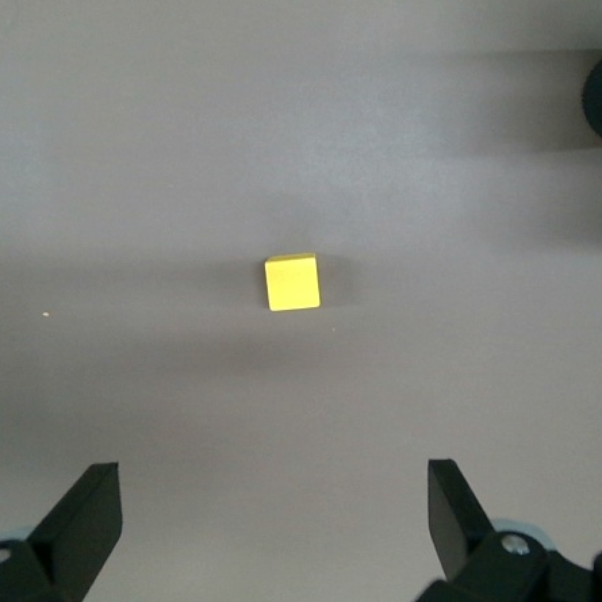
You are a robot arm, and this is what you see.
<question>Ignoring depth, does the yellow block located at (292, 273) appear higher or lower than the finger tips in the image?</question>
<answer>Higher</answer>
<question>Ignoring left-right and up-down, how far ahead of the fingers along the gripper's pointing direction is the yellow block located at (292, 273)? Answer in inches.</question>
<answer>About 13.8 in</answer>
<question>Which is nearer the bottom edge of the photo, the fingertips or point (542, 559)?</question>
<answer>Point (542, 559)</answer>
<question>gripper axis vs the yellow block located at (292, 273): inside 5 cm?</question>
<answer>Yes</answer>
